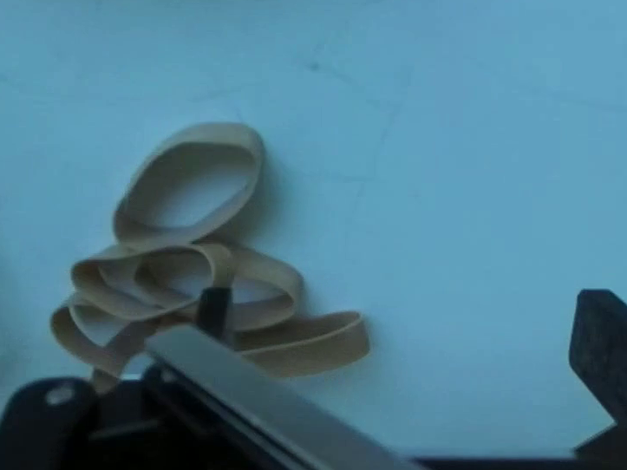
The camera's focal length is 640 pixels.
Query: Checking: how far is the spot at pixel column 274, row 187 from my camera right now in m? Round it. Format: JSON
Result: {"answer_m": 0.19}
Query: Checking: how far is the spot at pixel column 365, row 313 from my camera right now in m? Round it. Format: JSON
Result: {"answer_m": 0.21}
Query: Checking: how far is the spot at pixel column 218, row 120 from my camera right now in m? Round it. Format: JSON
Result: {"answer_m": 0.19}
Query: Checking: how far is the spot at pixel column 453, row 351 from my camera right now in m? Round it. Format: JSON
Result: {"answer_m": 0.22}
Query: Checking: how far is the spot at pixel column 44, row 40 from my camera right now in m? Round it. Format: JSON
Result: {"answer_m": 0.18}
